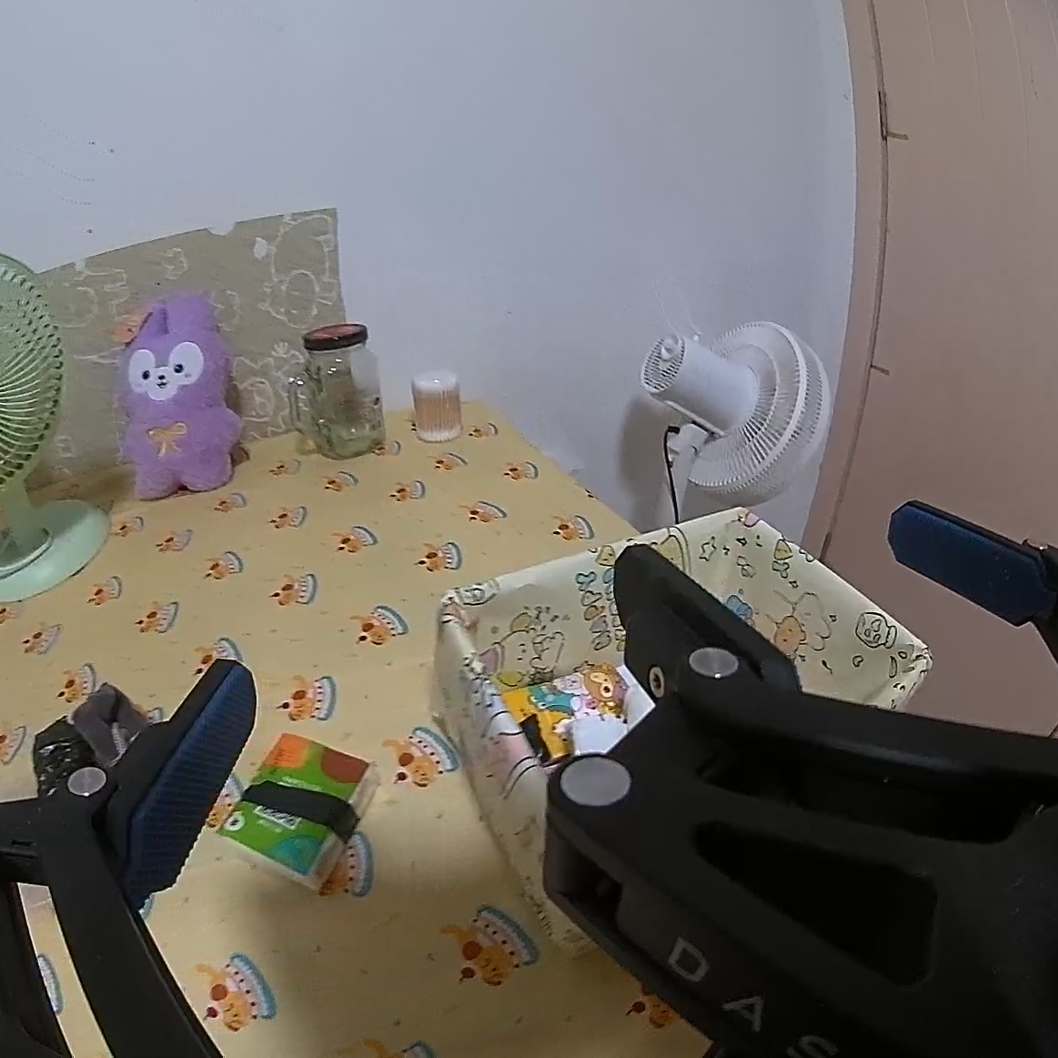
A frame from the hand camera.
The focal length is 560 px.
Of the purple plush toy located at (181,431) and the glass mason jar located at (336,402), the purple plush toy is taller.
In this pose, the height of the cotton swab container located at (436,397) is 7 centimeters.
